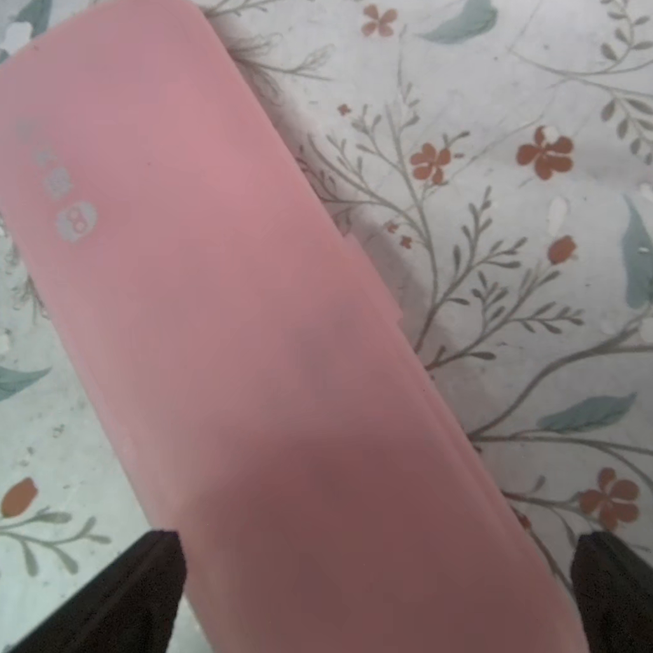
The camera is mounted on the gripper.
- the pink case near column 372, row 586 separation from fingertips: 0.022 metres.
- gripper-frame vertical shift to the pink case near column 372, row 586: Down 0.020 metres.
